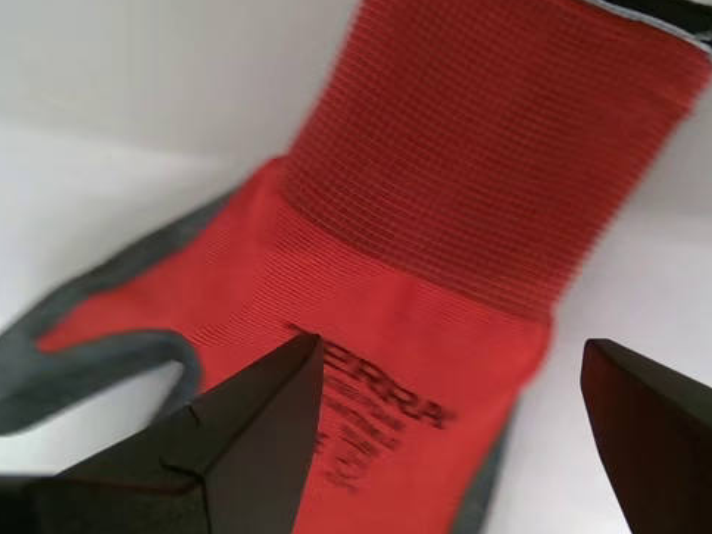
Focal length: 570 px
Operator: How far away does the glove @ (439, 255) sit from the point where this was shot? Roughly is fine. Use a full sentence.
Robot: From the lens, the glove @ (439, 255) is about 13 centimetres away.
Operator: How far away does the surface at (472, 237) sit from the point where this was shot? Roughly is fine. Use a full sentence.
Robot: From the lens, the surface at (472, 237) is about 13 centimetres away.
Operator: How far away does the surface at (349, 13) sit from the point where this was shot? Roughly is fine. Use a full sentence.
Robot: From the lens, the surface at (349, 13) is about 15 centimetres away.
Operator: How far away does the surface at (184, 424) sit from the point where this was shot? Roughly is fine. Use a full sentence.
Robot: From the lens, the surface at (184, 424) is about 7 centimetres away.
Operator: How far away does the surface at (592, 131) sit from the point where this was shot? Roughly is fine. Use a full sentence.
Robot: From the lens, the surface at (592, 131) is about 12 centimetres away.
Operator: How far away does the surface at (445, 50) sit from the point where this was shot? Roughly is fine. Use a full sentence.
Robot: From the lens, the surface at (445, 50) is about 12 centimetres away.
